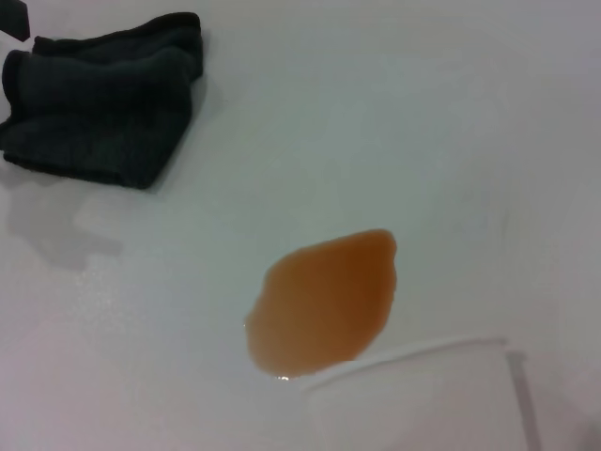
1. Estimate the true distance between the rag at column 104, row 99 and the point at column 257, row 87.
about 8.1 centimetres
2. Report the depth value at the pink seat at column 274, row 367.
pink seat not found
